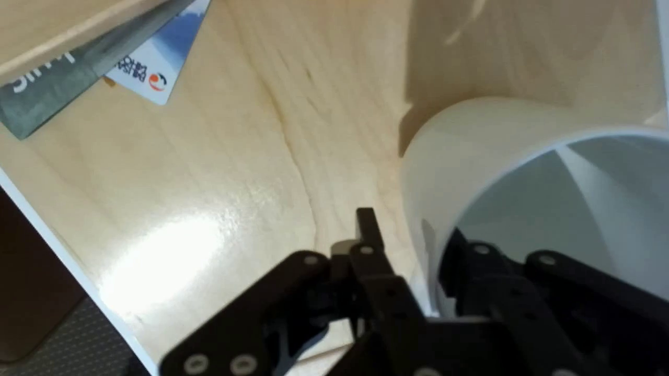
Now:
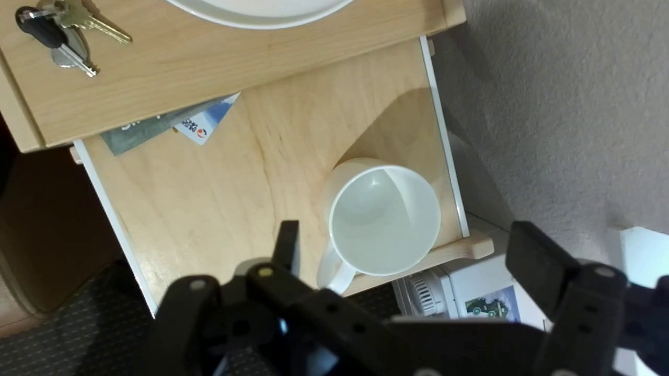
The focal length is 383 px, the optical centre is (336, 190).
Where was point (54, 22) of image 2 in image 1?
out of view
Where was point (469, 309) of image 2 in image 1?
hidden
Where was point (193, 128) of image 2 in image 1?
[141, 75]
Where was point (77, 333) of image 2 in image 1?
hidden
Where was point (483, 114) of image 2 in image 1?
out of view
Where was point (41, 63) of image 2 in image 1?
out of view
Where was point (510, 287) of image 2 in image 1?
out of view
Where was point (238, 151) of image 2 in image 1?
[232, 109]
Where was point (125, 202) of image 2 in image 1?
[63, 215]
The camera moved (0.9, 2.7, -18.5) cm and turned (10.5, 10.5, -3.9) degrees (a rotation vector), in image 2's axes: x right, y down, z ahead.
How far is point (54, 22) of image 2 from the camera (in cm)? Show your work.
Same point in image 1: out of view, so can't triangulate
Depth by eye ≈ 28.4 cm
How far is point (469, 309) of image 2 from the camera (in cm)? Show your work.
Same point in image 1: hidden, so can't triangulate
Depth by eye ≈ 55.1 cm
